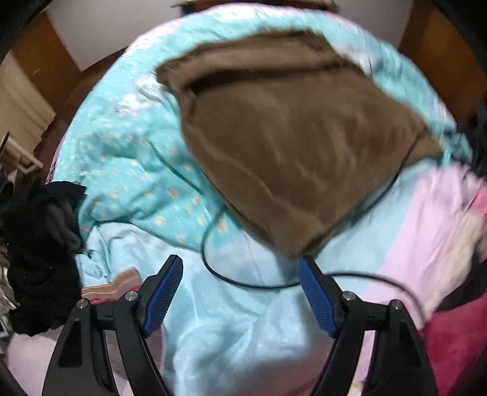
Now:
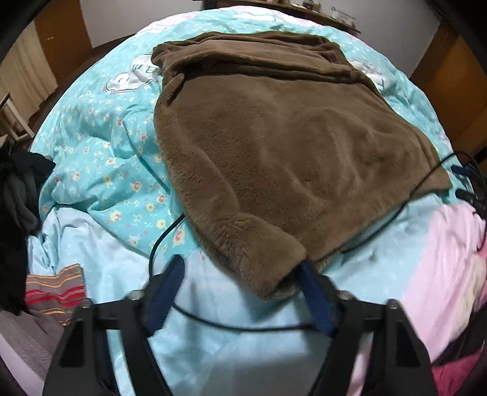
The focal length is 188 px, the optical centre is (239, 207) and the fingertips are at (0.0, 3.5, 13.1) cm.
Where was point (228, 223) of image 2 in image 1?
[265, 209]
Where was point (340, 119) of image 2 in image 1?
[332, 110]
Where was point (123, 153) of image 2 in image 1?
[154, 167]
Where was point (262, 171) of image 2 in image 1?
[279, 167]
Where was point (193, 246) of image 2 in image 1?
[237, 232]
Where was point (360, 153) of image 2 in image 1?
[353, 137]
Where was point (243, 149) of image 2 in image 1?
[262, 151]
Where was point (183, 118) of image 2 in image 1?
[206, 132]
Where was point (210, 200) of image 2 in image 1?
[248, 194]
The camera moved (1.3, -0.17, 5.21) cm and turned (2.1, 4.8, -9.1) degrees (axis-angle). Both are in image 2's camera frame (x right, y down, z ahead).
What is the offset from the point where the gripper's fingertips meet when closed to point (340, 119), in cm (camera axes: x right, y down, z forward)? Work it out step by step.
Same point in image 1: (332, 110)
Lens distortion: large, but it has little effect on this depth
Corrected for the turn = (332, 110) rotated by (-2.1, -4.8, 9.1) degrees = (325, 136)
Shift in y = 136 - 119 = 17 px
Pixels from centre = 136 - 207 = -71 px
Depth = (focal length · move down - pixels from centre · move ahead) / shift = (188 · (-0.17) - (-71) · 5.21) / 17 = (-31.96 - (-369.91)) / 17 = 337.95 / 17 = 19.9 cm
Right of the camera ≈ 13.0 cm
Down from the camera ≈ -11.4 cm
Offset = (right, down, depth) - fingertips = (13.0, -11.4, 19.9) - (0.0, 3.5, 13.1) = (13.0, -14.9, 6.8) cm
Between the fingers? no
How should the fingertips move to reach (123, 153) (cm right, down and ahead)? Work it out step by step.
Same point in image 1: (154, 167)
Lens distortion: too large to triangulate
Estimated depth ≈ 22.5 cm
Right of the camera ≈ -16.7 cm
Down from the camera ≈ -7.8 cm
Offset = (right, down, depth) - fingertips = (-16.7, -7.8, 22.5) - (0.0, 3.5, 13.1) = (-16.7, -11.3, 9.4) cm
Between the fingers? no
